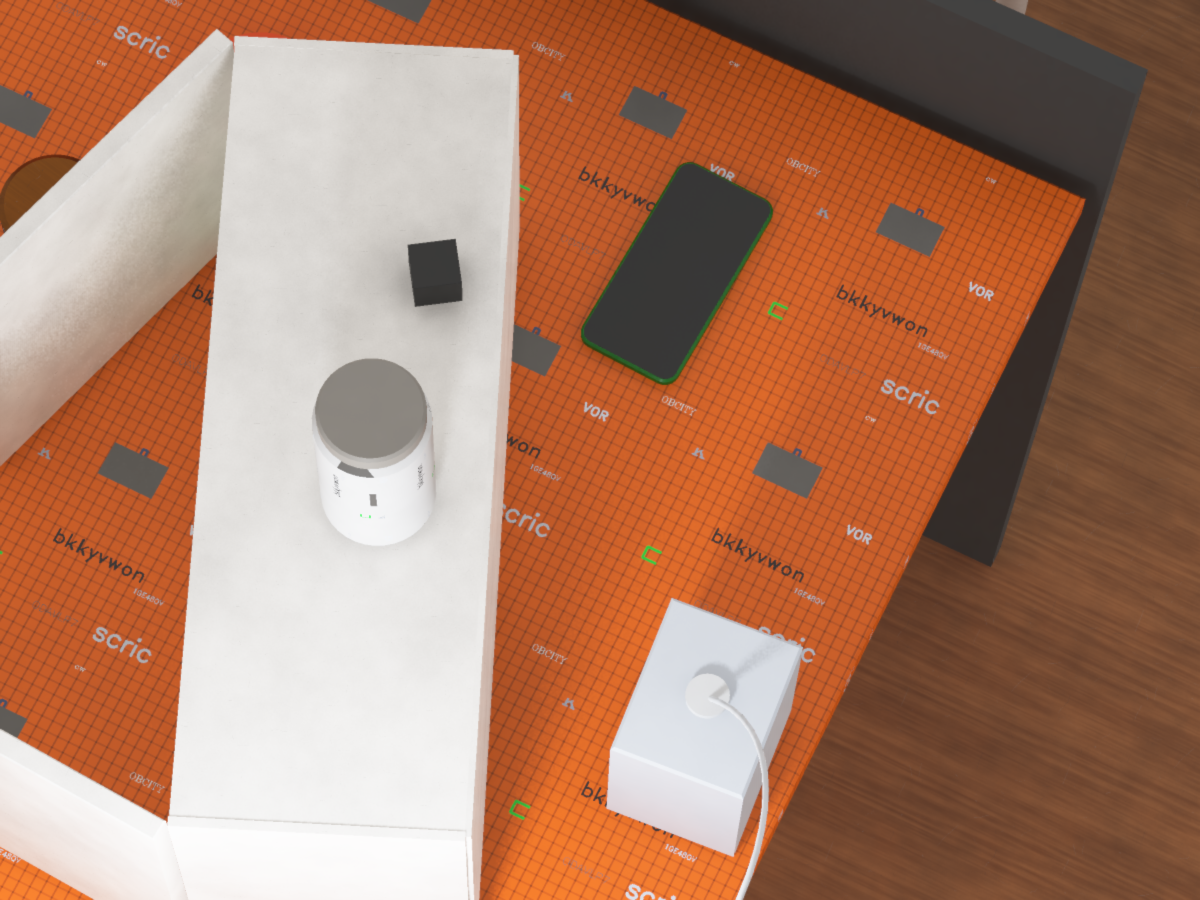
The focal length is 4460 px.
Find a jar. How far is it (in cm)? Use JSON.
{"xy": [374, 451], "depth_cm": 257.3}
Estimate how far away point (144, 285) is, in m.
3.000
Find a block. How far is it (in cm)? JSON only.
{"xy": [435, 272], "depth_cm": 273.9}
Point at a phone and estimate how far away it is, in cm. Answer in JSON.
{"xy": [676, 273], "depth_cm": 306.7}
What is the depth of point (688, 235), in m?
3.077
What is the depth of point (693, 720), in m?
2.817
